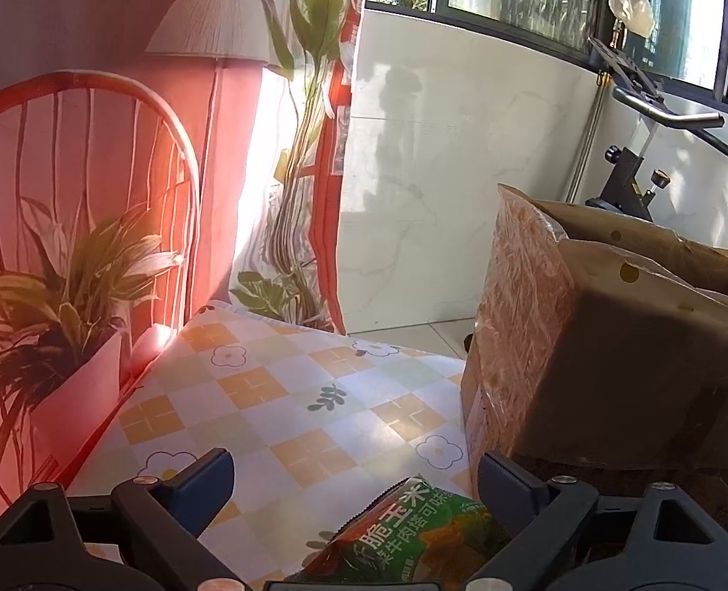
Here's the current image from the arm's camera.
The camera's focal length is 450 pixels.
1. From the viewpoint of this shot, is the surface at <390, 325> under 0.67 m away? Return a boolean.
false
2. What is the Euclidean distance between the surface at <717, 231> and the surface at <565, 67>? Give it in m.
0.72
3. Give me the range from the camera to the surface at <231, 201>. Give it in m.
0.57
